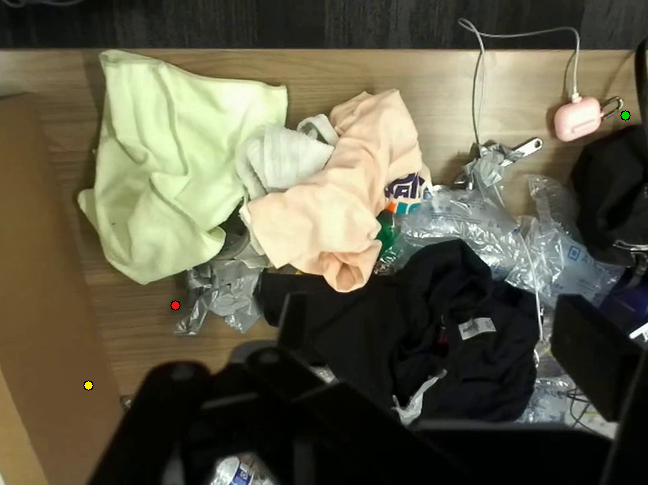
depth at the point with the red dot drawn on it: 70cm
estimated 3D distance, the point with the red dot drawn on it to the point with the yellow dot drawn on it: 15cm
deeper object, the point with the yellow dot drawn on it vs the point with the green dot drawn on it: The point with the green dot drawn on it
